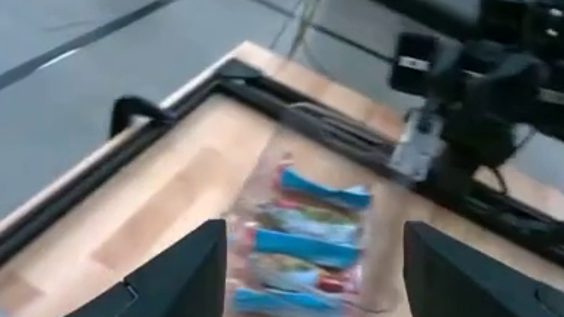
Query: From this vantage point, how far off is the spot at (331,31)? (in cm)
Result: 298.6cm
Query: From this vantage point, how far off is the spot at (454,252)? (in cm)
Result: 8.8cm
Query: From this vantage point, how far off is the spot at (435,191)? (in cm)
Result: 67.3cm
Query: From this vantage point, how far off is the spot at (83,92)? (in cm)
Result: 198.5cm
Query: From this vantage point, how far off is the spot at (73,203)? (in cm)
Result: 51.0cm
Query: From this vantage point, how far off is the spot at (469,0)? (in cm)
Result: 92.6cm
